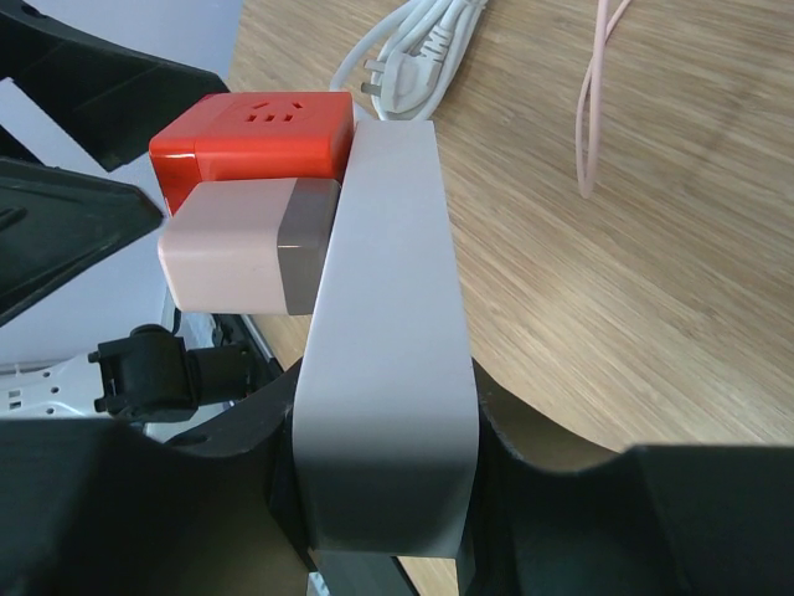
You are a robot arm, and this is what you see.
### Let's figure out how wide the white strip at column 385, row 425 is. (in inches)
About 1.2 inches

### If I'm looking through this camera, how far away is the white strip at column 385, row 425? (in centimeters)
About 8.0 centimeters

